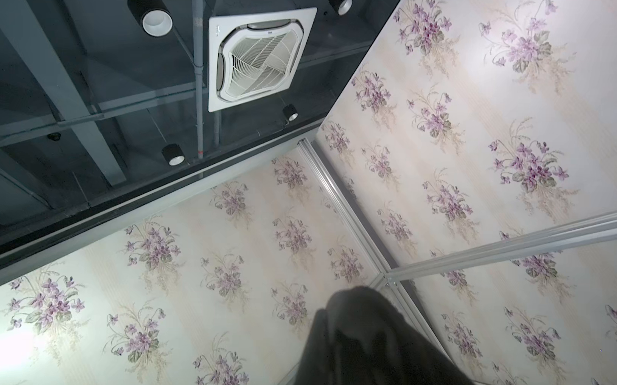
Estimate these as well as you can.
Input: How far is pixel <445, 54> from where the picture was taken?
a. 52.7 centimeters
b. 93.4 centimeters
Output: a
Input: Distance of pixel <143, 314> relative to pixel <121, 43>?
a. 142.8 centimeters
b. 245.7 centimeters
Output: b
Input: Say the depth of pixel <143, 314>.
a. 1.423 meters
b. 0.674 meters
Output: b
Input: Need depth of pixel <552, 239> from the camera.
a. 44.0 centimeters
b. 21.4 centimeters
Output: a
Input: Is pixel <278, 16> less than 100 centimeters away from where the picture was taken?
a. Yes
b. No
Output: b
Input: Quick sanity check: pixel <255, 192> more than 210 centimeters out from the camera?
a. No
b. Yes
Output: a
